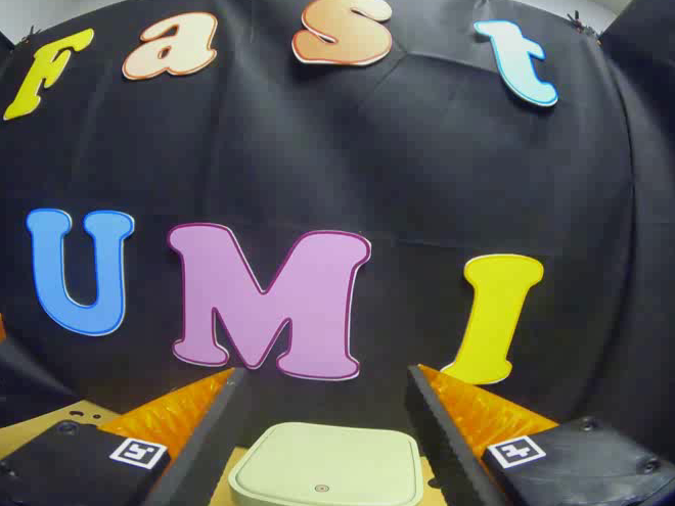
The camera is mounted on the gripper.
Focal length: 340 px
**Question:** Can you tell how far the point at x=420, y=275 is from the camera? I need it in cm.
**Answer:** 53.6 cm

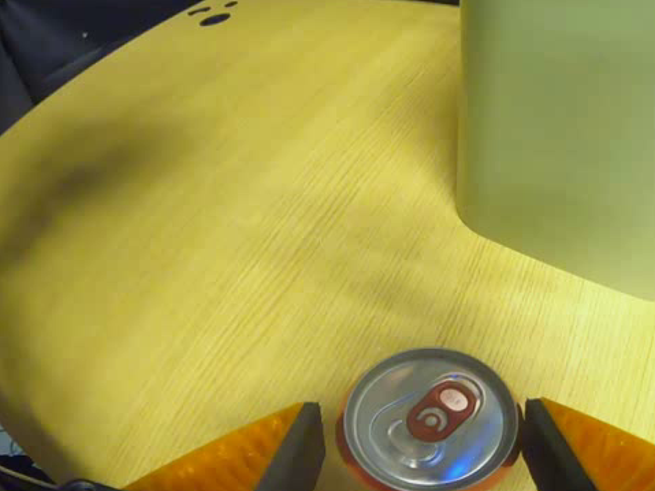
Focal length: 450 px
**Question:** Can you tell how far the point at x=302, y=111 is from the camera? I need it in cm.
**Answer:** 41.0 cm

